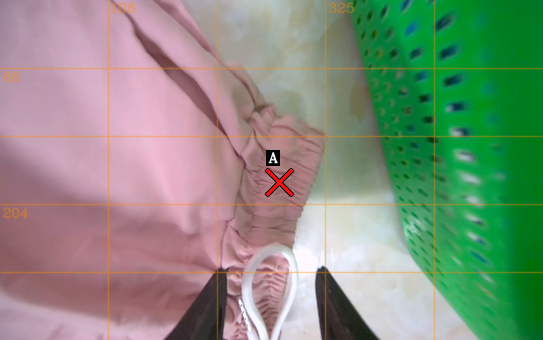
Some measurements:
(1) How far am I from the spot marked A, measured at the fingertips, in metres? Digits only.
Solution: 0.046
